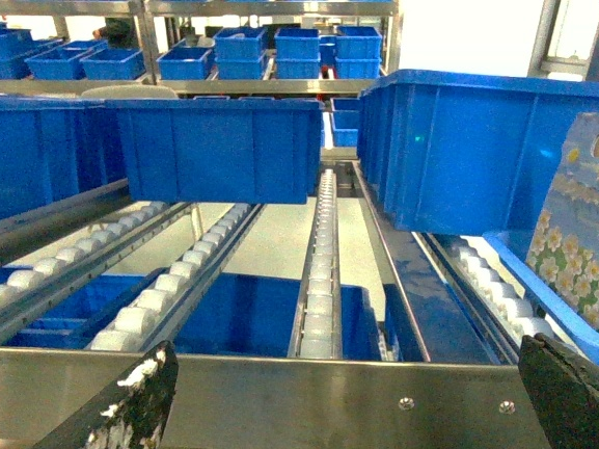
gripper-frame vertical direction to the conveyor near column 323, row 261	down
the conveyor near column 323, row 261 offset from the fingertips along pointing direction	0.326 metres
